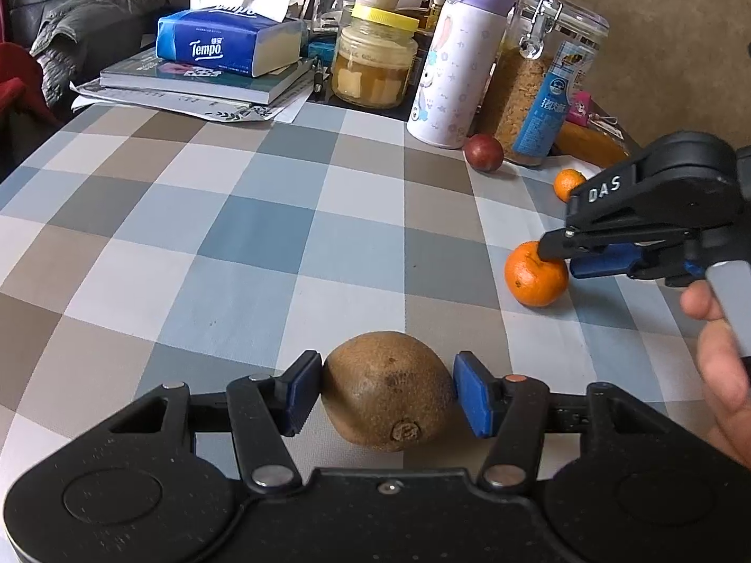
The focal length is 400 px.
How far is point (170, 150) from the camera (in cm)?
28.1
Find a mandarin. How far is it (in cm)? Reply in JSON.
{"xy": [533, 283], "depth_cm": 23.2}
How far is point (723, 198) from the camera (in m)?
0.093
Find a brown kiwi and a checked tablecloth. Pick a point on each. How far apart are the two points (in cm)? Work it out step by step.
Brown kiwi: at (387, 393), depth: about 12.9 cm
Checked tablecloth: at (261, 239), depth: about 23.6 cm
Gap in the image plane: about 9.9 cm
Depth gap = 23.6 - 12.9 = 10.7 cm
Straight-line distance = sqrt(gap in the image plane^2 + depth gap^2) = sqrt(9.9^2 + 10.7^2) = 14.6 cm
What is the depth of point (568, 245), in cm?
19.3
